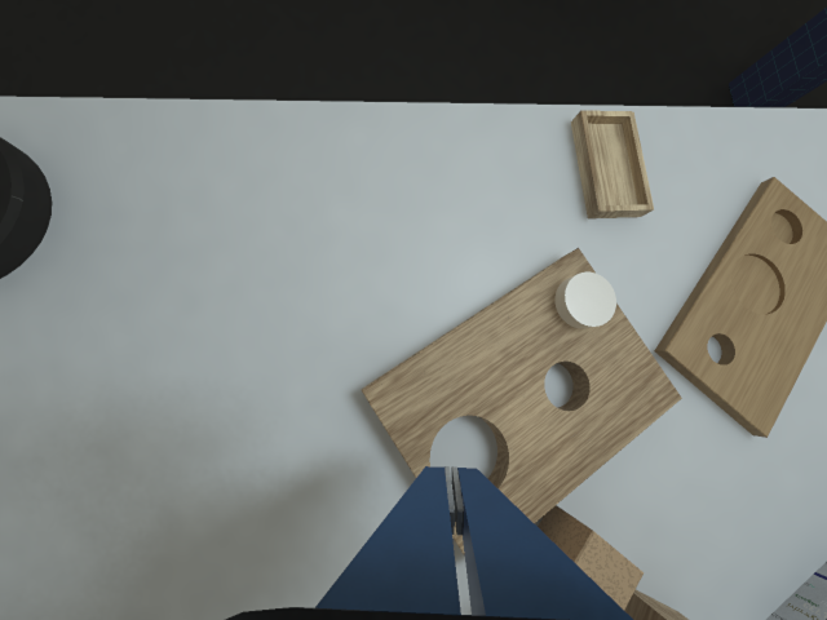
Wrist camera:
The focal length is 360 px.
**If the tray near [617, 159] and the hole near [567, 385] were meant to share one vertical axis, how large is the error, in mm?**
157

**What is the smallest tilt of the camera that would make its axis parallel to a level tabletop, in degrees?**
77

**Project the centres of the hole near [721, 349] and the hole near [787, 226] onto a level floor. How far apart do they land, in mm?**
111

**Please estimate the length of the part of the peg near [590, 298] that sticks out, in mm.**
11

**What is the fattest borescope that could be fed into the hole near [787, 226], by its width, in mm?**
26

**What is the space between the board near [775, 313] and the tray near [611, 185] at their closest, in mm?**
59

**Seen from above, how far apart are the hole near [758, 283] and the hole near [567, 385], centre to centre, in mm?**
164

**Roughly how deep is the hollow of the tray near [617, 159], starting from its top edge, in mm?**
8

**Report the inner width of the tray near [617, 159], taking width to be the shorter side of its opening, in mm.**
33

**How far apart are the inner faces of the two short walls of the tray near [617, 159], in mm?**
65

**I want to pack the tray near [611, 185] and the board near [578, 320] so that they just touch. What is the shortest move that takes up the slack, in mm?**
33

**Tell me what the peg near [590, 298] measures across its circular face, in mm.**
32

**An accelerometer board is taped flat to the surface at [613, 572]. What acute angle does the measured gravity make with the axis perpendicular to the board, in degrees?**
0

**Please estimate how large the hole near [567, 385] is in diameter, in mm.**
28

